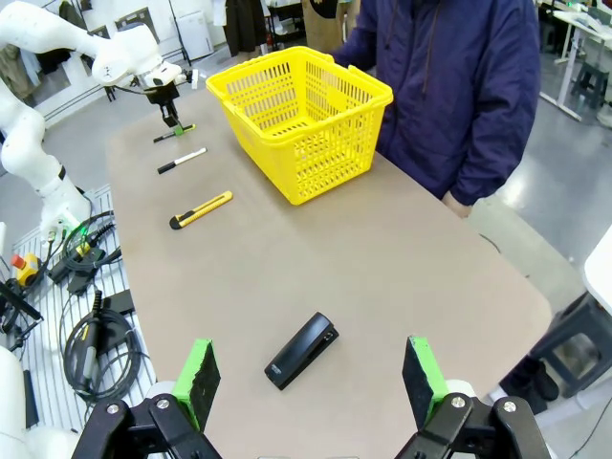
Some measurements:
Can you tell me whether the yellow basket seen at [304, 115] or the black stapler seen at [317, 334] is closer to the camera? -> black stapler
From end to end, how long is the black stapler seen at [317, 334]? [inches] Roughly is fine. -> 4
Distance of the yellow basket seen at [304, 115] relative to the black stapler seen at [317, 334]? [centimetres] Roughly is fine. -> 60
